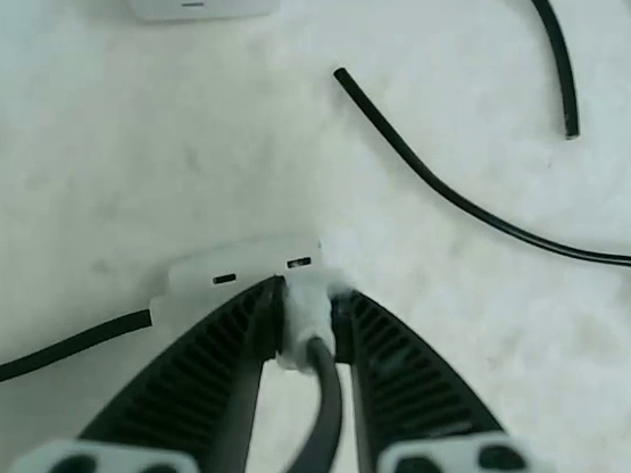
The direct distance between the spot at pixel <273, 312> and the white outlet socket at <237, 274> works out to 3 cm.
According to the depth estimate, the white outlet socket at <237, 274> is 16 cm from the camera.
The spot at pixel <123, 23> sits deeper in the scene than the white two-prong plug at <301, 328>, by 6 cm.
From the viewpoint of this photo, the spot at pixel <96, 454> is 8 cm away.
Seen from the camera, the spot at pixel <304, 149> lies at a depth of 18 cm.
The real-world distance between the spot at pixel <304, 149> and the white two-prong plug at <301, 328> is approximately 8 cm.
